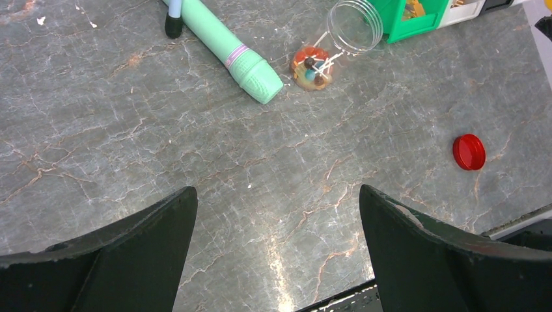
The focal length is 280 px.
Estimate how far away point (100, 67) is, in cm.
31.1
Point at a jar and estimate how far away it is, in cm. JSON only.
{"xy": [347, 35], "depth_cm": 30.2}
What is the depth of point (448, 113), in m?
0.49
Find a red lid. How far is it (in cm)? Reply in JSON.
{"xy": [468, 149], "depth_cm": 48.4}
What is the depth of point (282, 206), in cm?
35.6
